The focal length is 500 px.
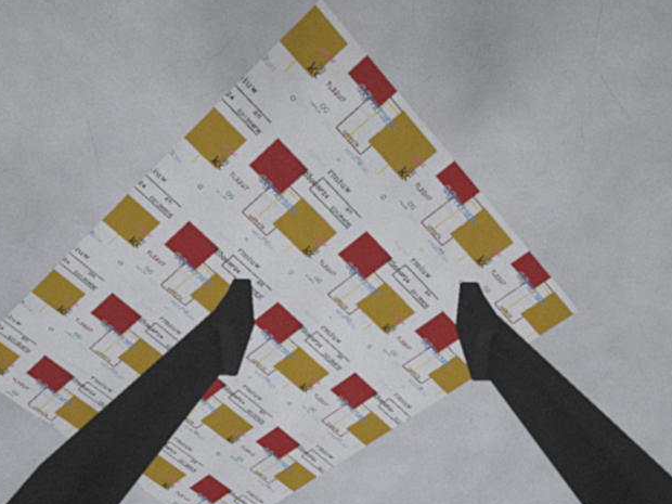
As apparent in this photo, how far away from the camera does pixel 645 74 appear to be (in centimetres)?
22.2

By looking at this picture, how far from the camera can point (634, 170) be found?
242 millimetres

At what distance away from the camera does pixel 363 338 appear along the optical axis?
290 mm

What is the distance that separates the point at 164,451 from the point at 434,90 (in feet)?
0.915

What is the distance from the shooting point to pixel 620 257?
0.263m

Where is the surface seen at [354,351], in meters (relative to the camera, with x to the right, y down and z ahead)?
(0.011, 0.058, 0.294)

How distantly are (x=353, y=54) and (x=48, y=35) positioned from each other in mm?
137

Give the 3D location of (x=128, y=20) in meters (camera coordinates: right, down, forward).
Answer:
(-0.091, -0.102, 0.219)

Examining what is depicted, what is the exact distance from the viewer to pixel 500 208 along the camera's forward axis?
0.253 m

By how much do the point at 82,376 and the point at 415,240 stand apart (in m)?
0.216

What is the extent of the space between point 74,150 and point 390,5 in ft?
0.541

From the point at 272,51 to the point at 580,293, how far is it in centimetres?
20.3

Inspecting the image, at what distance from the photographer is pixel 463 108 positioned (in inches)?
9.10

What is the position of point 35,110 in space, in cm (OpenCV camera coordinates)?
(-14.3, -6.7, 23.7)

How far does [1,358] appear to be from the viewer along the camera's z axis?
303 millimetres

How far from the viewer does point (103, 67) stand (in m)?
0.228

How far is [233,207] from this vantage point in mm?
256
